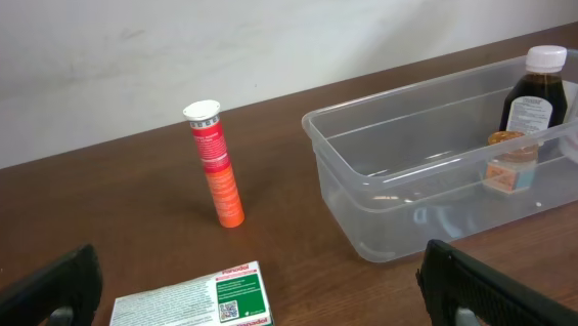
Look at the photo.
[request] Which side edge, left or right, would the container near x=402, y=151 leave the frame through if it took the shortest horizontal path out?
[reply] Right
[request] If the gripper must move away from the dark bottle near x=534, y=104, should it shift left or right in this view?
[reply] Left
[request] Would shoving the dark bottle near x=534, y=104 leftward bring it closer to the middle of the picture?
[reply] Yes
